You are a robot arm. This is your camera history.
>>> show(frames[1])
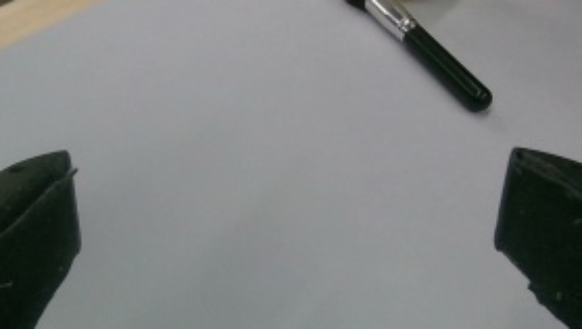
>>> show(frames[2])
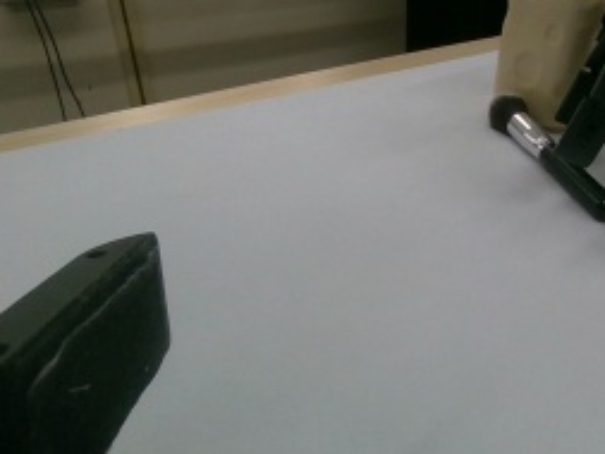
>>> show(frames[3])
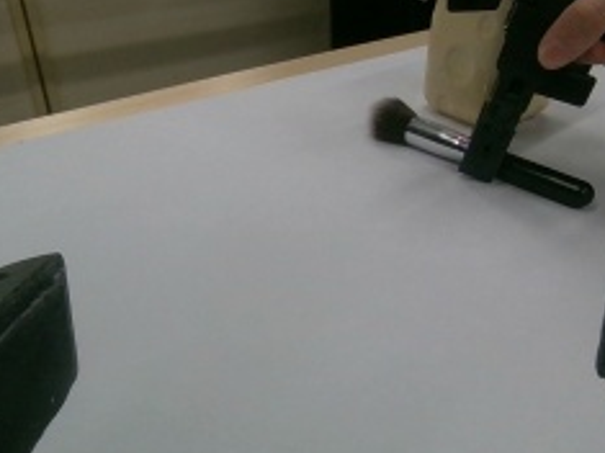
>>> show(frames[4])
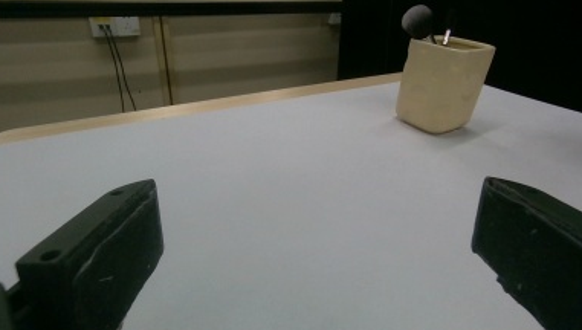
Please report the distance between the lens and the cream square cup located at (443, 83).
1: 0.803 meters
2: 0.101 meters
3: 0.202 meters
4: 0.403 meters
4
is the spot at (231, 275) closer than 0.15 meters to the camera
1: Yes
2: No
2
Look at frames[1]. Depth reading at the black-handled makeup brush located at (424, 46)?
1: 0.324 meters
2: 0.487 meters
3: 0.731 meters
1
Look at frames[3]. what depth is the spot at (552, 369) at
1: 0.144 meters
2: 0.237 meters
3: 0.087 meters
2
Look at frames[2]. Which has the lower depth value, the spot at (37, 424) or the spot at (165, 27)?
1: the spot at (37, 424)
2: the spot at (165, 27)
1
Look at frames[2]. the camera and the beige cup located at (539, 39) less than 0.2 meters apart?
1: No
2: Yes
1
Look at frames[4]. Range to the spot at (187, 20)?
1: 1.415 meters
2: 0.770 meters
1
